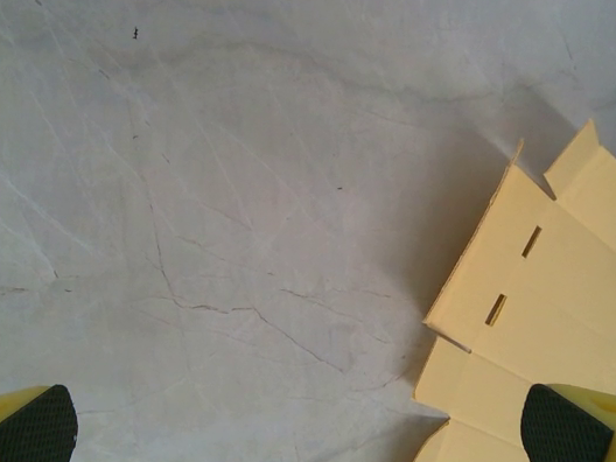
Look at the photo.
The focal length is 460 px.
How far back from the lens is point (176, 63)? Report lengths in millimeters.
187
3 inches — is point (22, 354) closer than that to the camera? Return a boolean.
False
